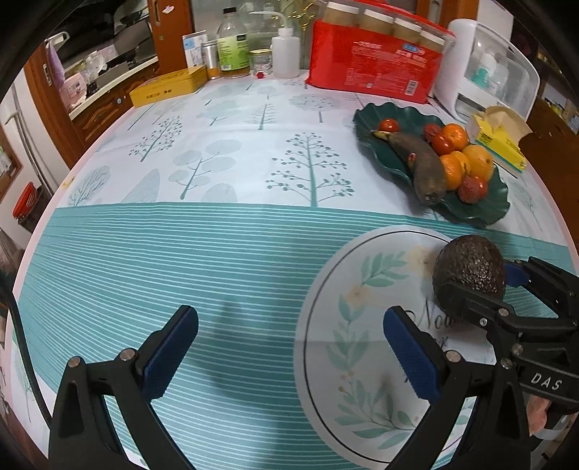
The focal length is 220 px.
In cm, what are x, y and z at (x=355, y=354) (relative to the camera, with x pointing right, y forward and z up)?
(4.4, 12.8, -7.2)

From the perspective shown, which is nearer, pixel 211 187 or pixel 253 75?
pixel 211 187

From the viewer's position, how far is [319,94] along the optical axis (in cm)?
34.1

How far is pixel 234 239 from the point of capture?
0.570 feet

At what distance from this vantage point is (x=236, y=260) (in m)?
0.164

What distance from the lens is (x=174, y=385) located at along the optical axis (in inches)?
4.49

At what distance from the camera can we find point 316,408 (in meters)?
0.110

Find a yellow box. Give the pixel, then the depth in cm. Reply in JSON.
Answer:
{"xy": [168, 87], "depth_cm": 35.3}

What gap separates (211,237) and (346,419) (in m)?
0.168

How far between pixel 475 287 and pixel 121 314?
9.96 inches

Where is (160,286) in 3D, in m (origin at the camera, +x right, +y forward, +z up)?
(-0.100, 0.152, -0.032)

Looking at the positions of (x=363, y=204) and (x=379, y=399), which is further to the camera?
(x=363, y=204)

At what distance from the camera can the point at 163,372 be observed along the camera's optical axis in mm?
68

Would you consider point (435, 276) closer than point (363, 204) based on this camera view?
Yes

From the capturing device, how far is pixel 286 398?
0.114 metres

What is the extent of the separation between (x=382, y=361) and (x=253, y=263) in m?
0.116

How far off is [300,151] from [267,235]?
0.119 metres

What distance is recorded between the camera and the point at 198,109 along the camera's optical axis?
31.4 centimetres
